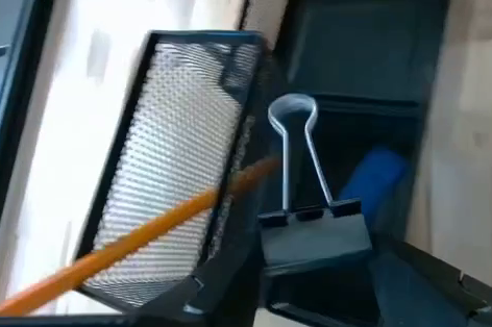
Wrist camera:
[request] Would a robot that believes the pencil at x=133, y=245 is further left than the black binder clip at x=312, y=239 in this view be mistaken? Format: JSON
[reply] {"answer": "no"}
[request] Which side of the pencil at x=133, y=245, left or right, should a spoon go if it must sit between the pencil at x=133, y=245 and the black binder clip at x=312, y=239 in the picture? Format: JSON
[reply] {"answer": "right"}
